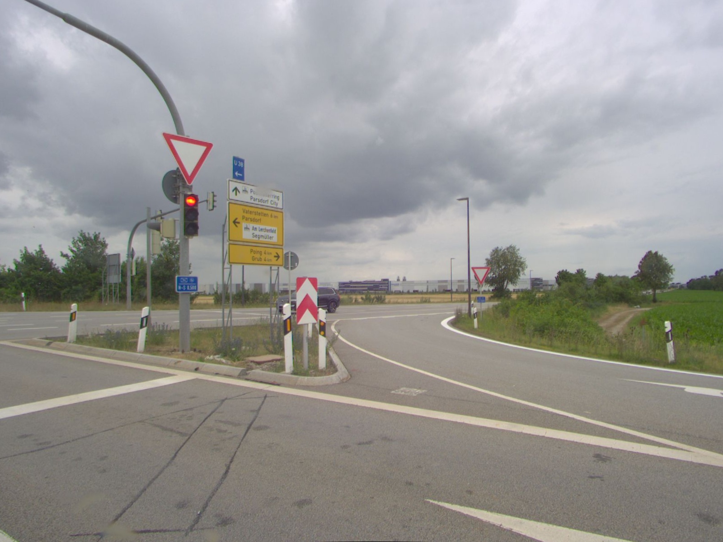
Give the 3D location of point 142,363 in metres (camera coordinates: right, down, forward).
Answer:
(-4.17, 1.70, 8.53)

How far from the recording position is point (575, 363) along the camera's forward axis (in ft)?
32.6

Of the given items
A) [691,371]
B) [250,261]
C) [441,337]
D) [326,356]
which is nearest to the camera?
[326,356]

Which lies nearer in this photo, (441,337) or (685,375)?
(685,375)

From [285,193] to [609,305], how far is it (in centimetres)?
7392

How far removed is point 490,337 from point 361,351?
7946 millimetres

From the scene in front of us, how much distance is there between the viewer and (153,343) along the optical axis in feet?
36.4

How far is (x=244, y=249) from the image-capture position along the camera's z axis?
12.8m

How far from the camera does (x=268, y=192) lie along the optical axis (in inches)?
533

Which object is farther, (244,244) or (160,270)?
(160,270)

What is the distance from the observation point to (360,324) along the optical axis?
2092 cm

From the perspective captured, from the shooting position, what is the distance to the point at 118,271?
1279 inches

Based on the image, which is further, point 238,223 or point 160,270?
point 160,270

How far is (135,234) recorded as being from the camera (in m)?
30.5

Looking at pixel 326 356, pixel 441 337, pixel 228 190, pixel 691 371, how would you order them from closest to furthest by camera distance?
pixel 326 356
pixel 691 371
pixel 228 190
pixel 441 337

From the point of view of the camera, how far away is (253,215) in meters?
13.1

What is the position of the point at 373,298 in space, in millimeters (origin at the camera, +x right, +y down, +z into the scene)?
(1739, 3728, 61210)

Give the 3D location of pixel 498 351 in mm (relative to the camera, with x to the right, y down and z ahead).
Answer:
(3798, 2137, 12135)

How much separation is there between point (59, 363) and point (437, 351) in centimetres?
833

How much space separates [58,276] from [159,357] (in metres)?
38.7

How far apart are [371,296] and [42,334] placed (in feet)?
161

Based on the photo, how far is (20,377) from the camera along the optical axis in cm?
733

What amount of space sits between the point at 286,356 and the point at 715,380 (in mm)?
7910
